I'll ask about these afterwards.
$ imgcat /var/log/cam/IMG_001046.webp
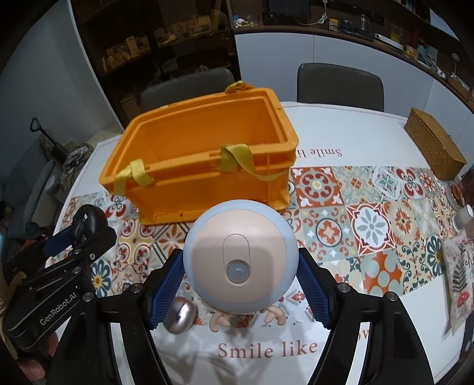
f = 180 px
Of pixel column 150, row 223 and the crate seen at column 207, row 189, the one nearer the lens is the crate seen at column 207, row 189.
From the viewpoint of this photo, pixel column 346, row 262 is 9.9in away.
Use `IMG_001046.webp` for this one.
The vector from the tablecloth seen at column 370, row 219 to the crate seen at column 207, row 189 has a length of 11.8in.
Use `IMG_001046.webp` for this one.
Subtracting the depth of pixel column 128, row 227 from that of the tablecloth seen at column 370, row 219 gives -2.3in.
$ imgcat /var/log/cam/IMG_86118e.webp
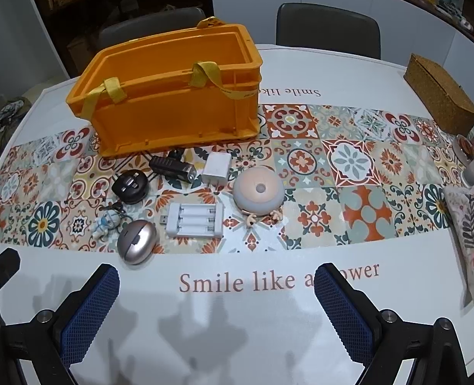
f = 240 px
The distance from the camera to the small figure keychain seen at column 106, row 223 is 11.8in.
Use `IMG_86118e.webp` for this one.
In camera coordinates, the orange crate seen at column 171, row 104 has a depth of 12.5in.
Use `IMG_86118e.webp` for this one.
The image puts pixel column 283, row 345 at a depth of 9.4in.
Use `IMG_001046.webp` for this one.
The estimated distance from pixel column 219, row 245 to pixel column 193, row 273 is 0.9in.
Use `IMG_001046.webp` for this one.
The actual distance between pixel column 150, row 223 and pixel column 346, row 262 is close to 14.1in.
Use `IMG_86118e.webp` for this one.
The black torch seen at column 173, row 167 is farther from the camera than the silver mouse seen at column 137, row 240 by 2.4in.
